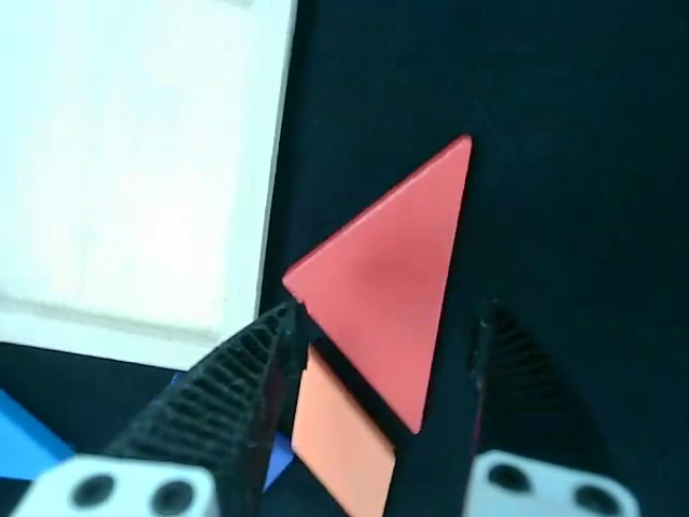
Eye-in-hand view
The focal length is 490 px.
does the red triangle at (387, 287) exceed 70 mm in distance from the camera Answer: Yes.
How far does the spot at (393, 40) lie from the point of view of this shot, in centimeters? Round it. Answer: It's roughly 13 cm from the lens.
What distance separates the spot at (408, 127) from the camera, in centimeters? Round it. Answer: Its depth is about 14 cm.
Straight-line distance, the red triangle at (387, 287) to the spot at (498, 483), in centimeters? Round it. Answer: Estimated: 8 cm.
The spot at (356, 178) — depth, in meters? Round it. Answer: Depth: 0.15 m.
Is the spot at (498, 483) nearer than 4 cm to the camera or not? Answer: No.
